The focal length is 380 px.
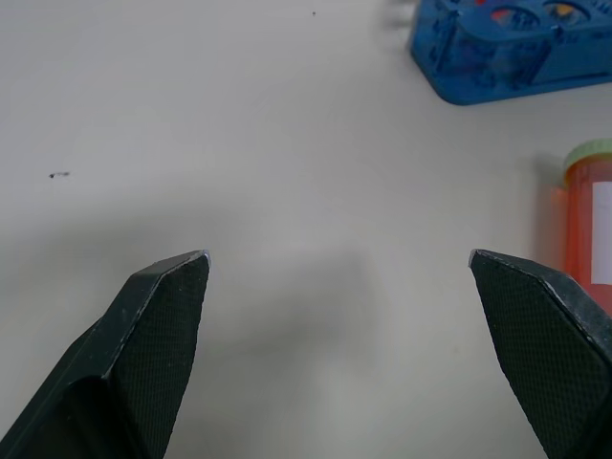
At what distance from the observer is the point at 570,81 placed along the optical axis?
0.243 metres

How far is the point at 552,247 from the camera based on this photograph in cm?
18.0

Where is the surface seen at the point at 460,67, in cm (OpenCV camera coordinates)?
(9.4, -10.0, 23.0)

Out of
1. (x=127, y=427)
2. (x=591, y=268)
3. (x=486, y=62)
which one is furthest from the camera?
(x=486, y=62)

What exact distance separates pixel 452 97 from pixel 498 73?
2.9 centimetres

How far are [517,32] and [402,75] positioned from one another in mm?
69

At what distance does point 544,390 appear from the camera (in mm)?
71

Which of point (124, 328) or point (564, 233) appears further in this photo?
point (564, 233)

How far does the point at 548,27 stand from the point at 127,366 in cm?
26.8

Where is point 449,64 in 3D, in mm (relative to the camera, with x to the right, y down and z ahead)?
(88, -102, 231)

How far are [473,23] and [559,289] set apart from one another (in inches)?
8.09

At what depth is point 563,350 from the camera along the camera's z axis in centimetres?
6.5

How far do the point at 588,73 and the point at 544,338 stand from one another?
252 millimetres

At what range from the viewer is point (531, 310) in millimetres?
74

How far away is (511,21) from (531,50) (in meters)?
0.023

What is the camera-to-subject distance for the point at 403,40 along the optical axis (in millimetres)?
273

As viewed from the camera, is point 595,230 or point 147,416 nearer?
point 147,416

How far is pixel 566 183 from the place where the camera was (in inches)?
7.62

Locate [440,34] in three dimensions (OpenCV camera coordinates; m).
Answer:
(0.083, -0.122, 0.233)

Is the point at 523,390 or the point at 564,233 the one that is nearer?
the point at 523,390

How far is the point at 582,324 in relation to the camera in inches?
2.45

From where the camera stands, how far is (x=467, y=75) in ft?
0.761

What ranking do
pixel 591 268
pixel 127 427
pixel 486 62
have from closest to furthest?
pixel 127 427 → pixel 591 268 → pixel 486 62
